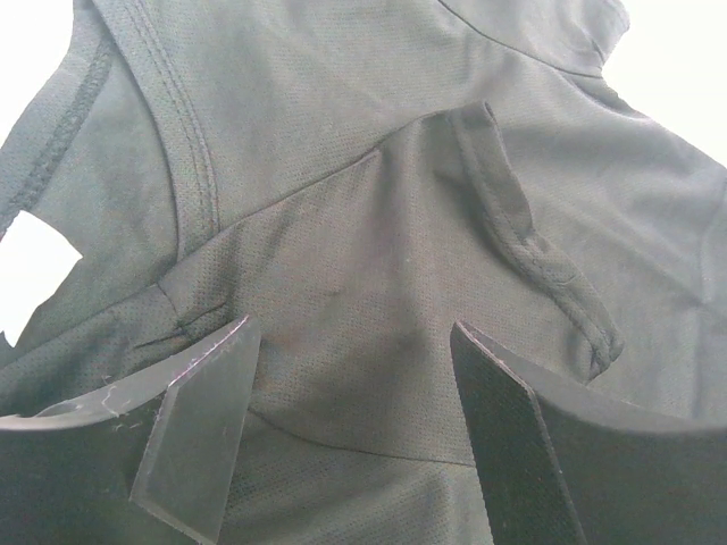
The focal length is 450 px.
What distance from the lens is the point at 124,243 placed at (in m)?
0.151

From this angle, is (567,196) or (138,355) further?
(567,196)

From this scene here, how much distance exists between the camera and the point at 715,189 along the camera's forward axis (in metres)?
0.293

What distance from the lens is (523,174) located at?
243 millimetres

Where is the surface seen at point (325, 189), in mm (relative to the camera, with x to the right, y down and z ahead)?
(-12, -37, 188)

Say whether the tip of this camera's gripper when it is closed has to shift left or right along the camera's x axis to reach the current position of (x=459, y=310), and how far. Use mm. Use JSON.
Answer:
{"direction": "right", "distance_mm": 49}

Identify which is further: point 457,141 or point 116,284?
point 457,141

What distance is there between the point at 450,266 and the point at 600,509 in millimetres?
151

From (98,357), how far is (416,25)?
207mm

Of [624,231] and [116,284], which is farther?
[624,231]

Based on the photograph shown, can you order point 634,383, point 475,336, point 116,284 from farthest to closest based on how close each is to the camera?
1. point 634,383
2. point 116,284
3. point 475,336

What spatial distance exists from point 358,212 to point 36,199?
4.58 inches

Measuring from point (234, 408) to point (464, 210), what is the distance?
0.146 meters

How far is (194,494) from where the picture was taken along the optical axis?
96mm

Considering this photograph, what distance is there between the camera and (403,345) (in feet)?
0.598

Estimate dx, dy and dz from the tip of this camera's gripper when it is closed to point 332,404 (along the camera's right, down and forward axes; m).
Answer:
(-0.007, 0.031, 0.021)

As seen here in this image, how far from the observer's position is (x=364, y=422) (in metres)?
0.174

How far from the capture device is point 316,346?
17.2cm

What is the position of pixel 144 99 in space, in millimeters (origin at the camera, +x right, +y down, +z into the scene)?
(-77, -65, 162)

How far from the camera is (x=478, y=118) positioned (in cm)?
21.8

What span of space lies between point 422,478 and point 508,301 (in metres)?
0.094

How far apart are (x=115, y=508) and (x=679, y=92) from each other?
1.213ft

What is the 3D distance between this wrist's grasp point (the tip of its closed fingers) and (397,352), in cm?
3.9

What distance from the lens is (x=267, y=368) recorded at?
0.162 meters

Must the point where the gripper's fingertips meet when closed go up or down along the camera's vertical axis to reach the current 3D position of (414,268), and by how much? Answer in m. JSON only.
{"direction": "up", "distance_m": 0.022}

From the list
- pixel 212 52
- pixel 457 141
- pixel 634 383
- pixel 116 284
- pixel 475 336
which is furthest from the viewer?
pixel 634 383

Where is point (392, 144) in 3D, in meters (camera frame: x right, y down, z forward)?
(0.018, -0.061, 0.206)
